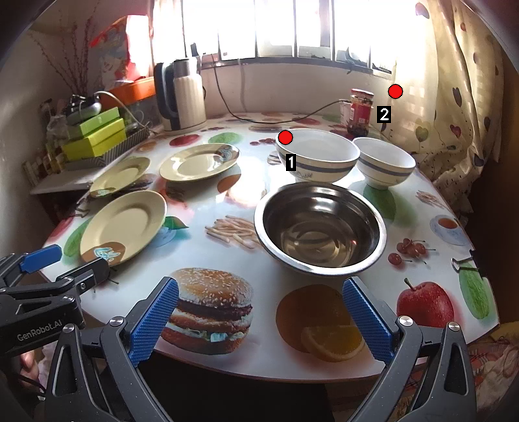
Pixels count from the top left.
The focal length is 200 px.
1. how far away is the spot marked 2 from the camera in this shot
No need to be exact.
0.45 m or so.
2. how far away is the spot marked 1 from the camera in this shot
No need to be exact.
Estimated at 0.26 m.
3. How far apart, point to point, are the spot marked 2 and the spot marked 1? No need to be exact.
About 0.56 m.
